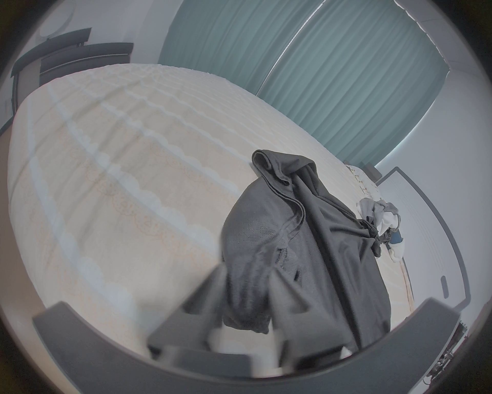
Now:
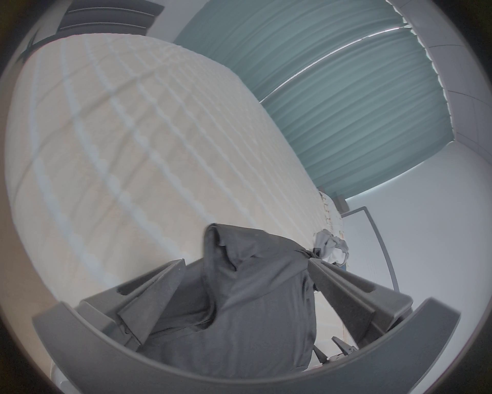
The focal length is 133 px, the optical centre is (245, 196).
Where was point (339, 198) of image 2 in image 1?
[368, 167]
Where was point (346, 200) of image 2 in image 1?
[375, 167]
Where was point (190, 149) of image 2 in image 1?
[190, 125]
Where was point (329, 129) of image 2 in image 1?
[332, 99]
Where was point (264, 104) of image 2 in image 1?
[260, 96]
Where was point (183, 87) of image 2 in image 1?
[172, 87]
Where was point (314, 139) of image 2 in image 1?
[321, 114]
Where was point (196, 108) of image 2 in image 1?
[190, 98]
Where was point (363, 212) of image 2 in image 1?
[396, 172]
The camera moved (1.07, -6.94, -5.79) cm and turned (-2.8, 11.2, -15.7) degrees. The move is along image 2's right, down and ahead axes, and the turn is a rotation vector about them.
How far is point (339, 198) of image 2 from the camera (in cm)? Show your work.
In image 1: (368, 167)
Lens distortion: too large to triangulate
Depth ≈ 160.2 cm
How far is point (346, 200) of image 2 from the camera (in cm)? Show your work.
In image 1: (375, 167)
Lens distortion: too large to triangulate
Depth ≈ 159.6 cm
